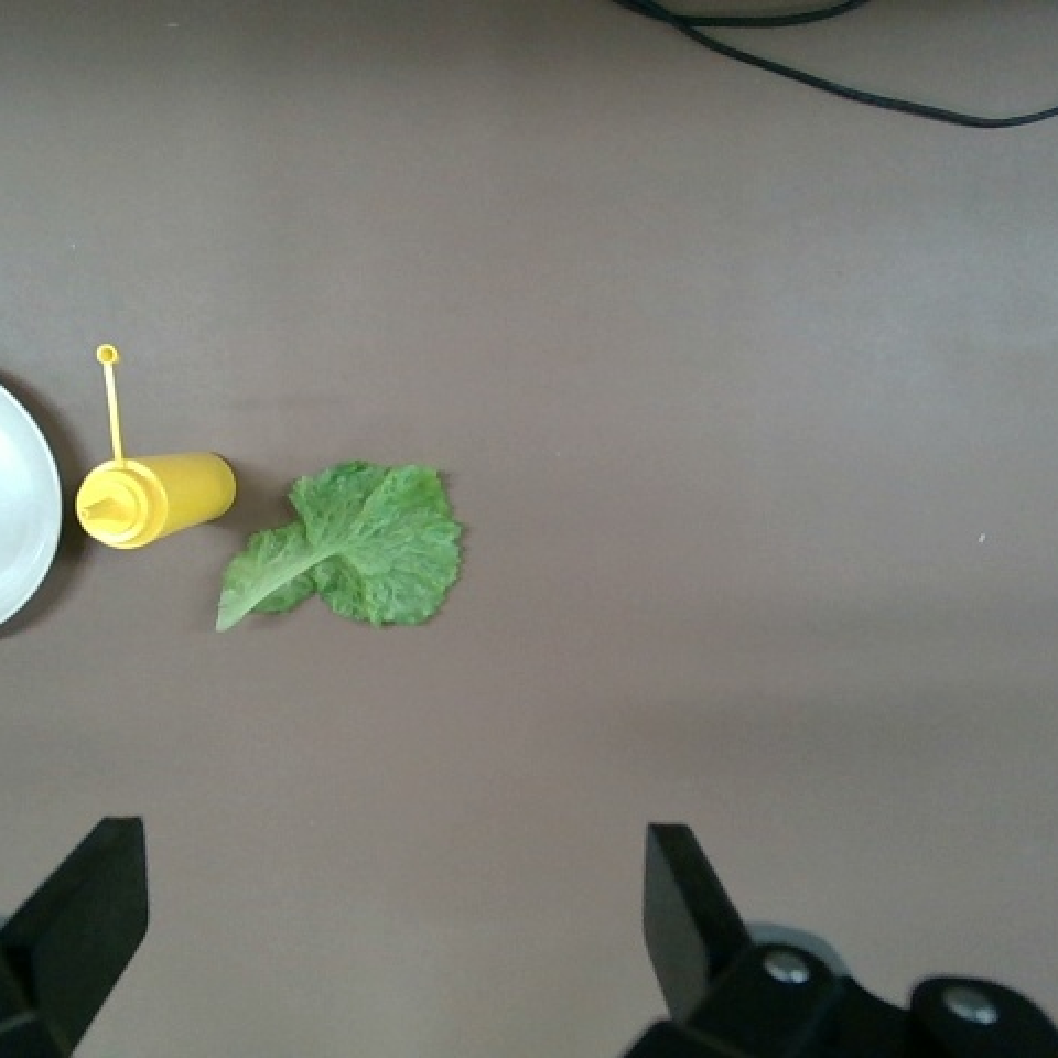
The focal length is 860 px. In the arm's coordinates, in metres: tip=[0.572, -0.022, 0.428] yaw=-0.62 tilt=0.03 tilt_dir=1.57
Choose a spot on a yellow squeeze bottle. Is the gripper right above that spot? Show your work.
Yellow squeeze bottle: pixel (157, 497)
Where the gripper would land: (450, 566)
Error right in the picture ≈ -0.150 m
Error up in the picture ≈ 0.055 m
Picture right, in the arm's axes = (cos(yaw), sin(yaw)) = (cos(-0.62), sin(-0.62)) = (0.814, -0.581)
Picture up, in the arm's axes = (-sin(yaw), cos(yaw)) = (0.581, 0.814)
Move = error right · picture right + error up · picture up = -0.150 · (0.814, -0.581) + 0.055 · (0.581, 0.814) = (-0.090, 0.132) m
Goal = tip + move = (0.572, -0.022) + (-0.090, 0.132) = (0.482, 0.110) m
Distance to move = √((-0.090)² + 0.132²) = 0.160 m
Lined up (within 0.02 m)? 0.160 ≥ 0.02, so no
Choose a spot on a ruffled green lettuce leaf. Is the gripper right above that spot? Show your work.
Ruffled green lettuce leaf: pixel (355, 545)
Where the gripper would land: (450, 566)
Error right in the picture ≈ -0.062 m
Error up in the picture ≈ 0.016 m
Picture right, in the arm's axes = (cos(yaw), sin(yaw)) = (cos(-0.62), sin(-0.62)) = (0.814, -0.581)
Picture up, in the arm's axes = (-sin(yaw), cos(yaw)) = (0.581, 0.814)
Move = error right · picture right + error up · picture up = -0.062 · (0.814, -0.581) + 0.016 · (0.581, 0.814) = (-0.041, 0.049) m
Goal = tip + move = (0.572, -0.022) + (-0.041, 0.049) = (0.531, 0.027) m
Distance to move = √((-0.041)² + 0.049²) = 0.064 m
Lined up (within 0.02 m)? 0.064 ≥ 0.02, so no
